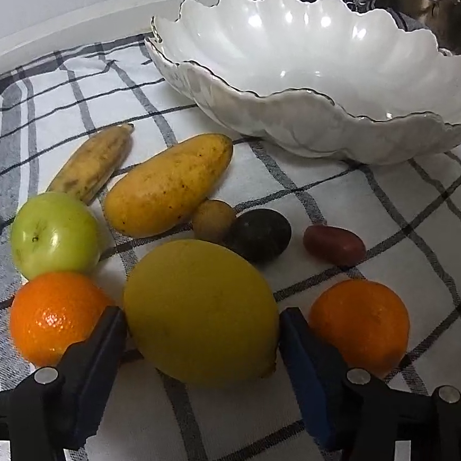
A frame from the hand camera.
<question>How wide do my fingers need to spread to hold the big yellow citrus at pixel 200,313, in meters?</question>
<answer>0.053 m wide.</answer>
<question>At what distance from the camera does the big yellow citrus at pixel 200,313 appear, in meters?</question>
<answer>Maybe 0.099 m.</answer>
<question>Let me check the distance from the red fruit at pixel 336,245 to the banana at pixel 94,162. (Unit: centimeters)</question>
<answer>Roughly 14.9 cm in a straight line.</answer>
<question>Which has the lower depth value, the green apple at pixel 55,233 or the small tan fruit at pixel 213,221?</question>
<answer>The green apple is nearer the lens.</answer>
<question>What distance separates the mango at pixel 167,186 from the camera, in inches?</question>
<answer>Approximately 6.1 in.</answer>
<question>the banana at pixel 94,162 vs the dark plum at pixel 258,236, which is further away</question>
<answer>I'd go with the banana.</answer>
